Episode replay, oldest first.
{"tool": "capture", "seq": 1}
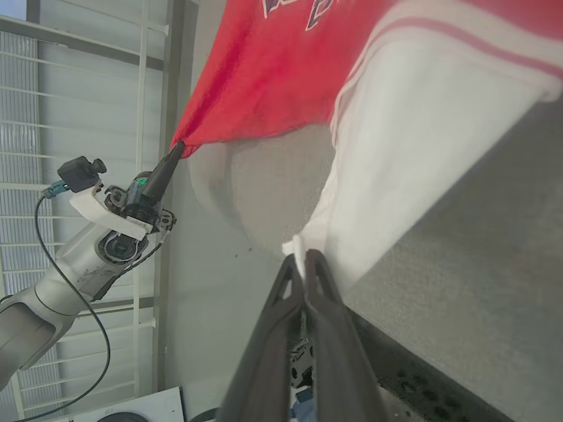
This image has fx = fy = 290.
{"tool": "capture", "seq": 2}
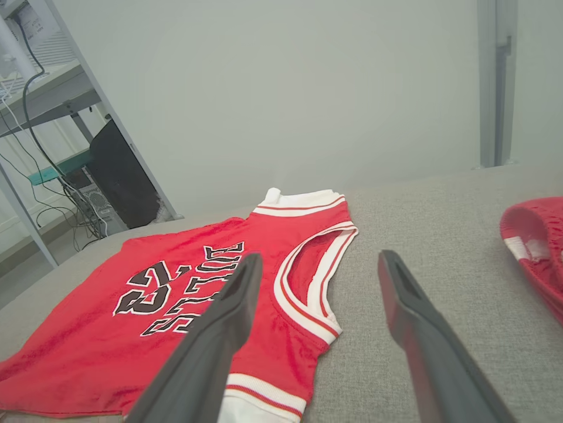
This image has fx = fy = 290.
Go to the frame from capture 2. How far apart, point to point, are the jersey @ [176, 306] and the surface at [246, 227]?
The estimated distance from the surface at [246, 227] to the jersey @ [176, 306] is 16.0 cm.

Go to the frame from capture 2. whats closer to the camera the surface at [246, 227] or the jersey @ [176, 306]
Comparing the surface at [246, 227] and the jersey @ [176, 306], the smaller distance from the camera belongs to the jersey @ [176, 306].

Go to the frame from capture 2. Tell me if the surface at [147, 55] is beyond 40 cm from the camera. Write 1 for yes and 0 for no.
1

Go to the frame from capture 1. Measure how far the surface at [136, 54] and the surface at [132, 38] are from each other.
Measured point to point, the surface at [136, 54] and the surface at [132, 38] are 8.0 cm apart.

